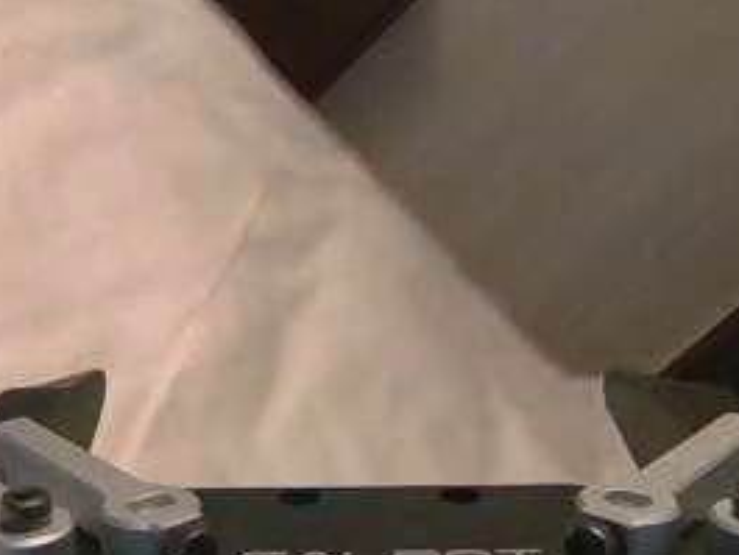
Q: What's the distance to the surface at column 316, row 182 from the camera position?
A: about 133 cm
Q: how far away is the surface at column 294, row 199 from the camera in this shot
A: about 121 cm
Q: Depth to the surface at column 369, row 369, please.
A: about 105 cm
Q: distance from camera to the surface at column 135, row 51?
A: about 116 cm
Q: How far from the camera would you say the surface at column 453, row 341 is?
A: about 132 cm
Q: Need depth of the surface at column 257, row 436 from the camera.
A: about 79 cm
